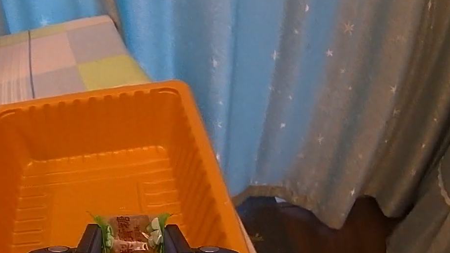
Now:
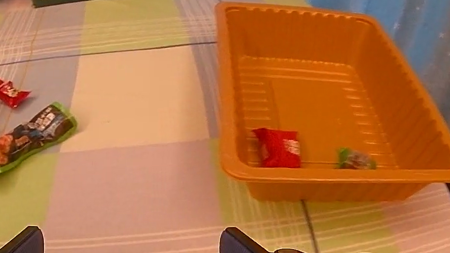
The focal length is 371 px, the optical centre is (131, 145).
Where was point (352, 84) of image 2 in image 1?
[159, 173]
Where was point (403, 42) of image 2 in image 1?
[286, 71]
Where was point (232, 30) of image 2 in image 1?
[10, 137]
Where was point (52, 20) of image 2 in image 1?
out of view
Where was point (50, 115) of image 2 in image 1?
out of view
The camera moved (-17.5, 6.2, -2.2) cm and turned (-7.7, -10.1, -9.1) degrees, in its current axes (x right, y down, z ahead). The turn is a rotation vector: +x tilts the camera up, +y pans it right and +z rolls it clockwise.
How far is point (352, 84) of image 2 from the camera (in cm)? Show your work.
In image 1: (159, 173)
Lens distortion: too large to triangulate
Estimated depth ≈ 38.7 cm
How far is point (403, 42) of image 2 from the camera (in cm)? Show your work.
In image 1: (286, 71)
Lens distortion: too large to triangulate
Estimated depth ≈ 80.9 cm
